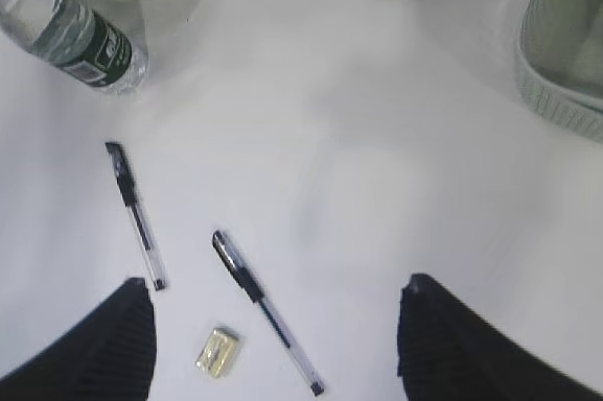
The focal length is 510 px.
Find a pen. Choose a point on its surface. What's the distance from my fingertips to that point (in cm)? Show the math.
Where the fingertips would meet: pixel (273, 289), depth ≈ 12.1 cm
Pen: pixel (230, 257), depth ≈ 42.1 cm
Ahead = object depth - fingertip depth = 42.1 - 12.1 = 30.0 cm
Right of the fingertips ≈ -3.8 cm
Down from the fingertips ≈ 3.6 cm
Total distance = √(ahead² + right² + down²) = √(30.0² + (-3.8)² + 3.6²) = 30.5 cm
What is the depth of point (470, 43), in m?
0.401
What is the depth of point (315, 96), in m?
0.434
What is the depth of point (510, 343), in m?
0.087
